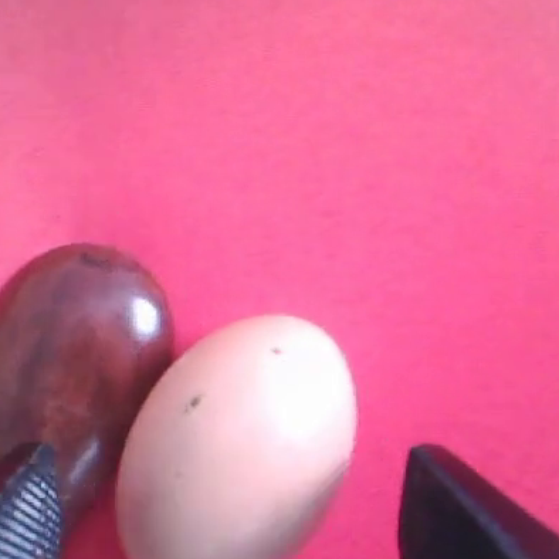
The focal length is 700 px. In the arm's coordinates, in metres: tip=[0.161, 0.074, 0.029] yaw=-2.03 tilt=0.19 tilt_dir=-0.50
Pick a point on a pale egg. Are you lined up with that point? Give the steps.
Pale egg: pixel (237, 447)
Going straight down, the gripper lands at: (236, 496)
Error right in the image ≈ 0.000 m
Error up in the image ≈ 0.008 m
Image right, in the arm's axes = (cos(yaw), sin(yaw)) = (cos(-2.03), sin(-2.03)) = (-0.443, -0.896)
Image up, in the arm's axes = (-sin(yaw), cos(yaw)) = (0.896, -0.443)
Move = error right × image right + error up × image up = 0.000 × (-0.443, -0.896) + 0.008 × (0.896, -0.443) = (0.007, -0.004) m
Goal = tip + move = (0.161, 0.074) + (0.007, -0.004) = (0.168, 0.070) m
Distance to move = √(0.007² + (-0.004)²) = 0.008 m
Lined up (within 0.02 m)? 0.008 < 0.02, so yes
